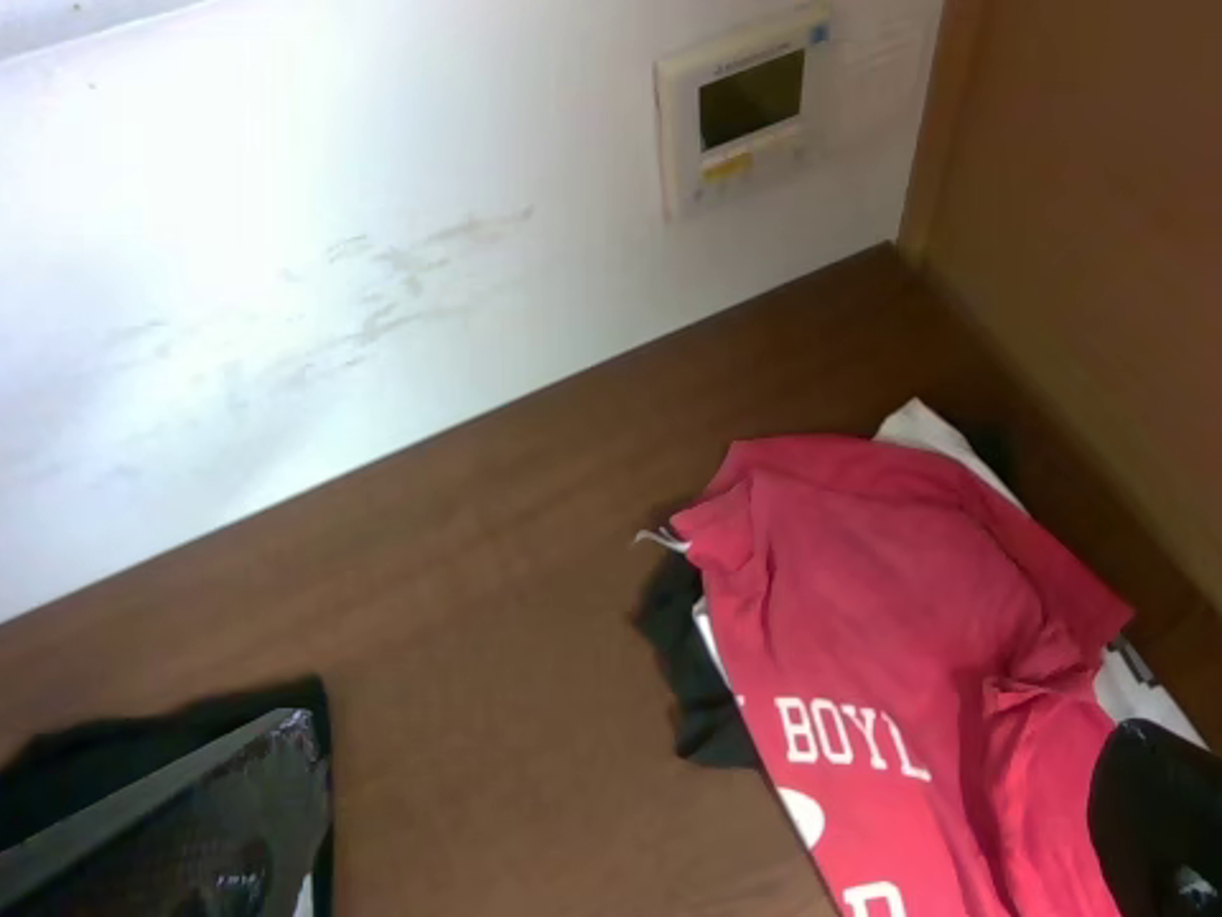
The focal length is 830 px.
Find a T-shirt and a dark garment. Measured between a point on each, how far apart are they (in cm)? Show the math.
T-shirt: pixel (912, 620), depth ≈ 57.4 cm
Dark garment: pixel (82, 762), depth ≈ 55.4 cm
Difference in the image plane ≈ 57.4 cm
Depth difference = 57.4 − 55.4 = 2.0 cm
Total distance = √(difference in the image plane² + depth difference²) = √(57.4² + 2.0²) = 57.4 cm
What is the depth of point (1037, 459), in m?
0.67
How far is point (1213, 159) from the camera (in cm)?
48.4
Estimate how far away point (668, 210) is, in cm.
61.3
